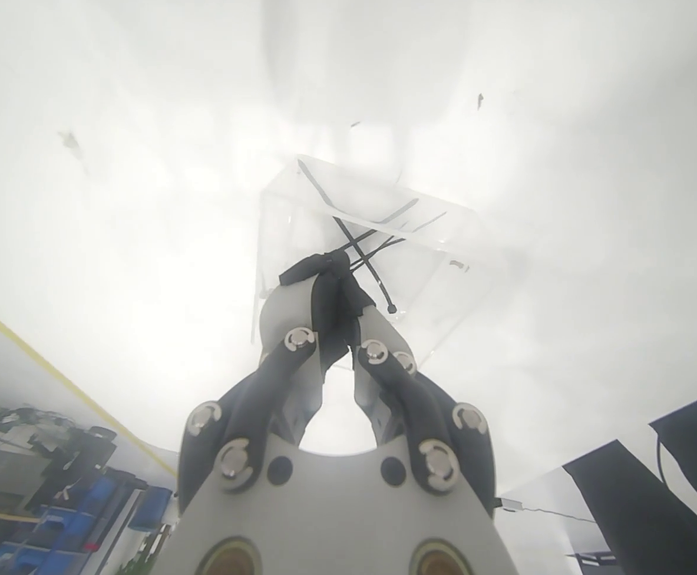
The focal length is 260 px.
Question: The box at (449, 281) and pixel (29, 295): distance? In centimetres, please.
Answer: 33.2 centimeters

Question: How much is the distance from pixel (387, 77) to pixel (277, 222)? In centimetres, please.
Answer: 8.3 centimeters

Question: What's the camera depth reading for the box at (449, 281)? In centimetres, please.
Answer: 15.9 centimeters

Question: From the camera, how far is pixel (149, 562)? In centimetres, please.
Answer: 416.4 centimeters

Question: Where along the depth axis is pixel (565, 460), counting from the camera? In centimetres, please.
Answer: 29.7 centimeters

